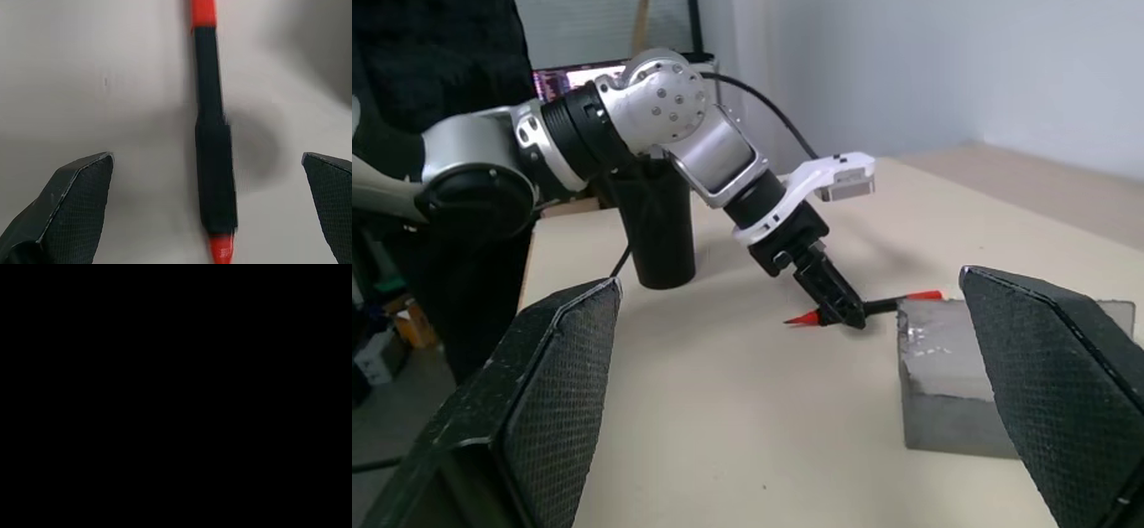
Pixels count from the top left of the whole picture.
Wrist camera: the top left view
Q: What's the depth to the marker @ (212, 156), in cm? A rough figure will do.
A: 10 centimetres.
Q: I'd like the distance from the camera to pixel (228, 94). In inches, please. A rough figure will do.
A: 4 inches.
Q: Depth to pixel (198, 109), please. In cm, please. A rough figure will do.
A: 11 centimetres.
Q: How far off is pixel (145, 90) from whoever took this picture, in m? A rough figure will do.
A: 0.11 metres.
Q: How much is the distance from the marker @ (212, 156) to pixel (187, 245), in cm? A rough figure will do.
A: 4 centimetres.
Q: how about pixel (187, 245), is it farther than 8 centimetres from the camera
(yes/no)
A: Yes.
